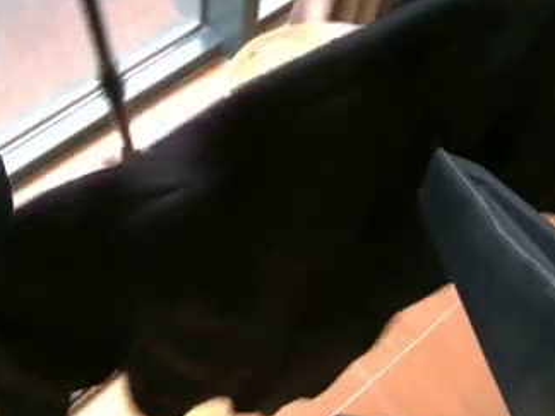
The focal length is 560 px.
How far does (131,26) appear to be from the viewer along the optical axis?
1344mm

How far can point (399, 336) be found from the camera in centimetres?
137.9

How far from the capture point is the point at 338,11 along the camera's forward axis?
4.529 feet

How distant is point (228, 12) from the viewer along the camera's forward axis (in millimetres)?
1460

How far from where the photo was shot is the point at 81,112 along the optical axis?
1.444m

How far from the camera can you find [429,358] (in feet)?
4.479

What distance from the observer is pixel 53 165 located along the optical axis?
1.458 m

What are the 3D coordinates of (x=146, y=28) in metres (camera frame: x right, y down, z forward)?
(-0.339, -0.467, 1.391)

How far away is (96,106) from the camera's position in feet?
4.774

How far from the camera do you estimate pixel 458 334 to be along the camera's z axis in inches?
55.03

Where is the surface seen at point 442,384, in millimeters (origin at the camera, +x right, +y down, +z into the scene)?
(365, 399, 1343)
